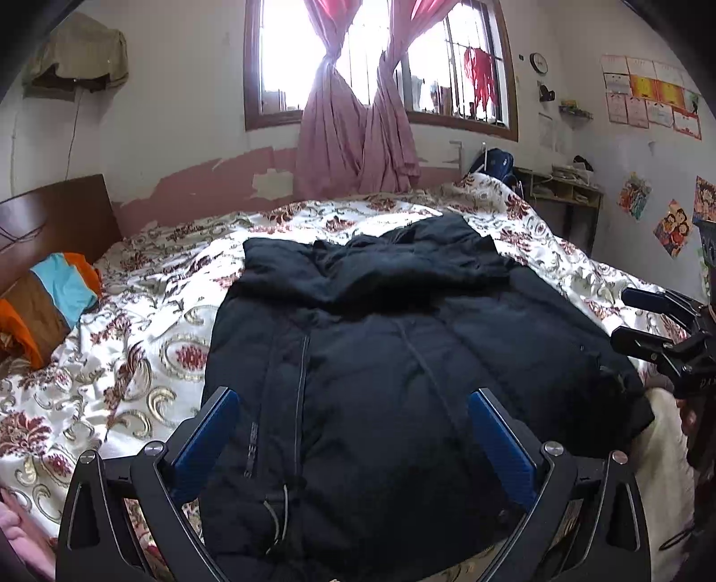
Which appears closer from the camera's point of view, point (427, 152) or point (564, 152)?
point (427, 152)

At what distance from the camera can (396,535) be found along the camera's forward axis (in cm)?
14.5

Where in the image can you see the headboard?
(49, 220)

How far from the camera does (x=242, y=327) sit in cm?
31.9

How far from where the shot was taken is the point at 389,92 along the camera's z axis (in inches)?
45.27

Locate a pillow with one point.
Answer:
[49,305]

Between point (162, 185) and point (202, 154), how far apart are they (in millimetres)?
280

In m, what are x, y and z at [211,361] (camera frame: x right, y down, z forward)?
(-0.156, 0.054, 0.274)

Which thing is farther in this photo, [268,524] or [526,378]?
[526,378]

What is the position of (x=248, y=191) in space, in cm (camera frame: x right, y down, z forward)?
(-55.3, -63.5, 128.7)

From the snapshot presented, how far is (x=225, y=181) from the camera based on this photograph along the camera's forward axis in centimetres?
122.4

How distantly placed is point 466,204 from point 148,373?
4.873 ft

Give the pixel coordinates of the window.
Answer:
(371, 66)

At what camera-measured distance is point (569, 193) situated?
1364 millimetres

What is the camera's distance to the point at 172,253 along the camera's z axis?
3.121 feet

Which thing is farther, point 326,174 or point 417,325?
point 326,174

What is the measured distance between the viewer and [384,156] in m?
1.30

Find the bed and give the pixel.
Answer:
(134, 358)

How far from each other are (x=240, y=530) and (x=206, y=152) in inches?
61.00

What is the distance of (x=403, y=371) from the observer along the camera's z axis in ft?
0.85

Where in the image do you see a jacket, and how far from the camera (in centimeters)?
[403, 358], 27.6 centimeters

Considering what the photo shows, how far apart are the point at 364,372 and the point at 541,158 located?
7.726 feet
